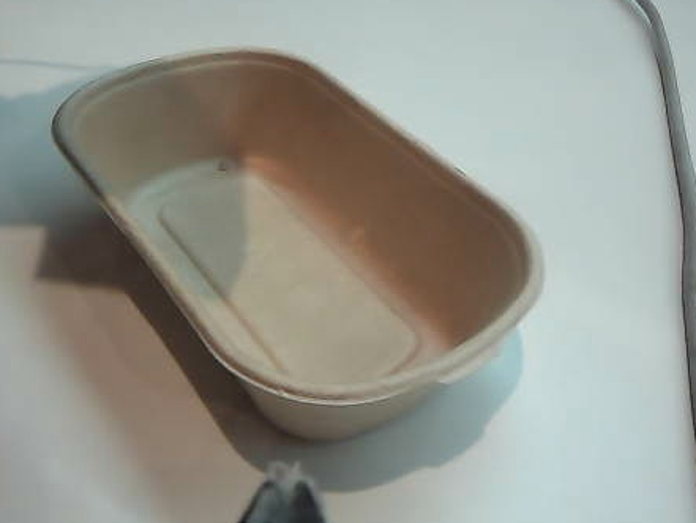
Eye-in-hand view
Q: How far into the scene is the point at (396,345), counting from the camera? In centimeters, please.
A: About 25.7 centimeters.
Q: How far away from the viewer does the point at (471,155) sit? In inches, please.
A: About 13.8 inches.
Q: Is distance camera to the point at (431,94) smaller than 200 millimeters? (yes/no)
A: No.
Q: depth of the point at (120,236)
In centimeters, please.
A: About 29.1 centimeters.
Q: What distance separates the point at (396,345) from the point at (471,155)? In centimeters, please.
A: About 13.2 centimeters.
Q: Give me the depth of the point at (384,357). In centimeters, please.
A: About 25.2 centimeters.
